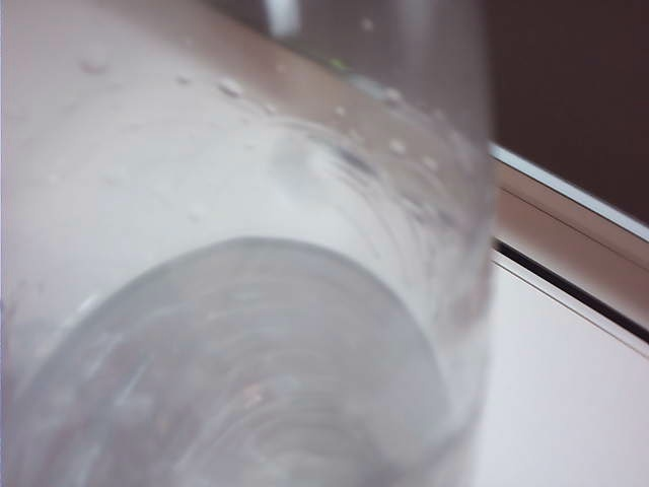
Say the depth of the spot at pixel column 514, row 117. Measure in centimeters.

48.1 cm

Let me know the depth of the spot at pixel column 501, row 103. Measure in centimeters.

48.0 cm

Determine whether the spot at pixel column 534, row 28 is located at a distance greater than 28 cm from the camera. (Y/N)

Y

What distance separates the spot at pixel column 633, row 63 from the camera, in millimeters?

394 mm

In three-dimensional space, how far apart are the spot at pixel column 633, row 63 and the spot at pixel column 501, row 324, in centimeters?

25.3 cm

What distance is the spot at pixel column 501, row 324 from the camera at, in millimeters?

361 mm

